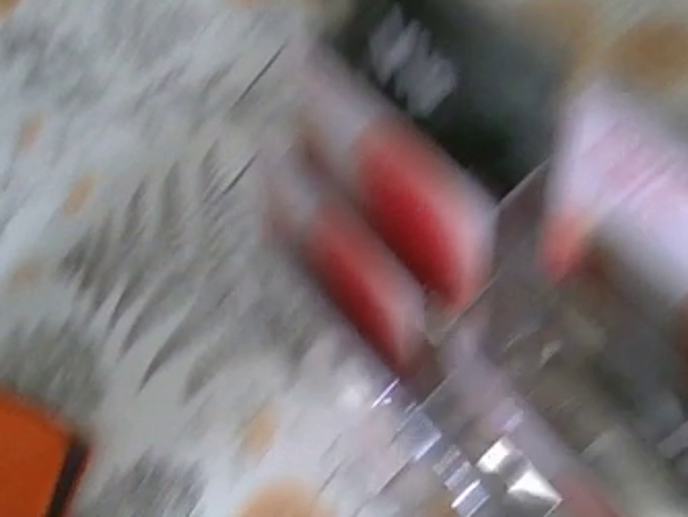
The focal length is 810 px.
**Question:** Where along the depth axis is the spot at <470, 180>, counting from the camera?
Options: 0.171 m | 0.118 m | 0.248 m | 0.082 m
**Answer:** 0.171 m

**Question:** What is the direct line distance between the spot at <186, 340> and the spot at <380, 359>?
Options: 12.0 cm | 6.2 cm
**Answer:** 12.0 cm

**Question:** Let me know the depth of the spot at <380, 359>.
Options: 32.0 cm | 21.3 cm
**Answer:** 21.3 cm

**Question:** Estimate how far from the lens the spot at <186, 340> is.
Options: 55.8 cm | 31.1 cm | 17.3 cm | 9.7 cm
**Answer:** 31.1 cm

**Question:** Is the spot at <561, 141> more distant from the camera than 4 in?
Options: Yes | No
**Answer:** Yes

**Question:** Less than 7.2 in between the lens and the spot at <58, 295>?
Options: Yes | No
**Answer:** No

